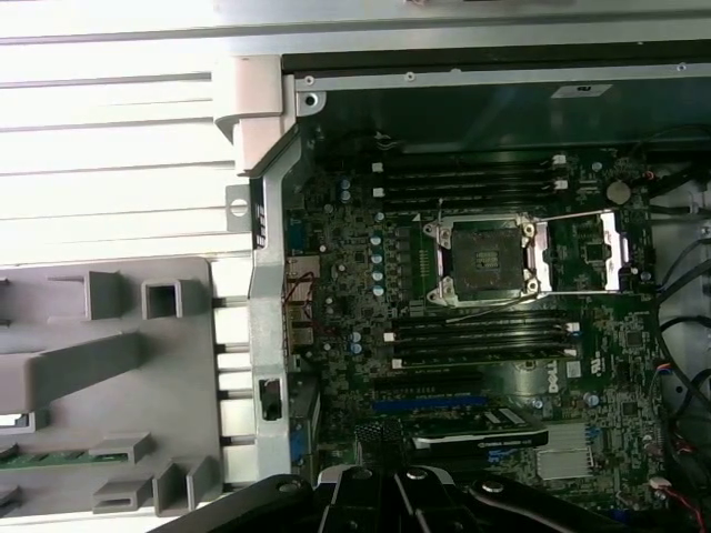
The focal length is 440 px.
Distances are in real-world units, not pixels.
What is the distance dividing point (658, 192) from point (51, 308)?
53.1 centimetres

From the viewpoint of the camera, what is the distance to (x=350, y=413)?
1.177 ft

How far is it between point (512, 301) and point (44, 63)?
45.2 cm

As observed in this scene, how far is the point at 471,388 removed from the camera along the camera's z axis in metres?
0.362

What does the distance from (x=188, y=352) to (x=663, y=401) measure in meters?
0.407

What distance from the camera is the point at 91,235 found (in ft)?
1.243

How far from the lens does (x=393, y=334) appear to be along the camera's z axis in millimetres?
345

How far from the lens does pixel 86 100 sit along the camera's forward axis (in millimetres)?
383

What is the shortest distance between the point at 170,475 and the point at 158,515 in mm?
29

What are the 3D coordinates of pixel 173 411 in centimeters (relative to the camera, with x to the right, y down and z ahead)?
(-15.2, 11.9, 37.2)

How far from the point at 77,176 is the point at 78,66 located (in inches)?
3.84

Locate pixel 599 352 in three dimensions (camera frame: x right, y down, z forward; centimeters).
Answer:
(20.5, 6.8, 36.5)

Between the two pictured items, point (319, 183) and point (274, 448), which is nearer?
point (274, 448)

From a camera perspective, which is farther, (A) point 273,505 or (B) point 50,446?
(B) point 50,446

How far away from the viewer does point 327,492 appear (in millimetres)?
104

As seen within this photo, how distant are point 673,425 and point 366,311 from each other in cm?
27.6

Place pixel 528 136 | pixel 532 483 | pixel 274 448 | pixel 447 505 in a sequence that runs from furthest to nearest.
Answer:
1. pixel 532 483
2. pixel 528 136
3. pixel 274 448
4. pixel 447 505

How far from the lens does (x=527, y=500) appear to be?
0.317 ft

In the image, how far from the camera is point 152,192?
381 mm

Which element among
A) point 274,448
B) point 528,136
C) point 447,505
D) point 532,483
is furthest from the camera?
point 532,483

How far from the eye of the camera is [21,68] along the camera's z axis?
1.254ft

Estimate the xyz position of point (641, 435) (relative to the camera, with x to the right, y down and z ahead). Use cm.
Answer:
(24.1, 13.8, 36.4)

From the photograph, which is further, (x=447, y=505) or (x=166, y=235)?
(x=166, y=235)
